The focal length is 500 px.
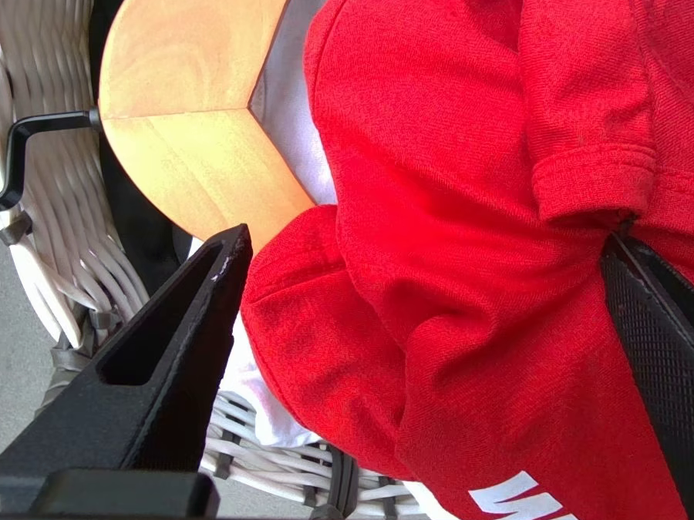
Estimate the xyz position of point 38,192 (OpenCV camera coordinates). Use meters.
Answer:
(-0.100, -0.022, 0.170)

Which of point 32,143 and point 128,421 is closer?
point 128,421

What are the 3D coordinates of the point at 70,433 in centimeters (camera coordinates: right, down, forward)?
(-3.8, 2.4, 7.1)

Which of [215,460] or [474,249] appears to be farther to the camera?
[215,460]

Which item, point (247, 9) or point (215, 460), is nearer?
point (247, 9)

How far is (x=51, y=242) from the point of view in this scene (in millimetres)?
175

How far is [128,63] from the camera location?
0.158 meters

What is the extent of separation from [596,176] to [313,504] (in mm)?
181

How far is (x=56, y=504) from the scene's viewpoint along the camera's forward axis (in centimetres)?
5.9

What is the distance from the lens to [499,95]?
11.6cm

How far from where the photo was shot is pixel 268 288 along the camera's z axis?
0.153 meters

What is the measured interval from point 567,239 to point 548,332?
0.021 meters

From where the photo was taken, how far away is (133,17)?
0.508 ft

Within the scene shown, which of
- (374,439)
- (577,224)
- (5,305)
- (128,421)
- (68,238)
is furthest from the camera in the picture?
(5,305)

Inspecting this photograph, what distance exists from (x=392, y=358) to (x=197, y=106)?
0.096 metres

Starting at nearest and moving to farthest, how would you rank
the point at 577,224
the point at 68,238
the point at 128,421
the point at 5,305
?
the point at 128,421
the point at 577,224
the point at 68,238
the point at 5,305

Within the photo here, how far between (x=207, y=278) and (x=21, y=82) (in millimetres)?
111

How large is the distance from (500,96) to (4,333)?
0.509m

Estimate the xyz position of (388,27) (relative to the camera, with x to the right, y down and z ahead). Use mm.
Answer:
(11, -62, 132)

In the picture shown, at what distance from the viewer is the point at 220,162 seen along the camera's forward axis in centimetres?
15.8

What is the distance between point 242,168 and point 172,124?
0.080 ft

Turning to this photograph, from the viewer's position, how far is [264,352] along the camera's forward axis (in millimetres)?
157

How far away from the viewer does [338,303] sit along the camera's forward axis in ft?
0.487
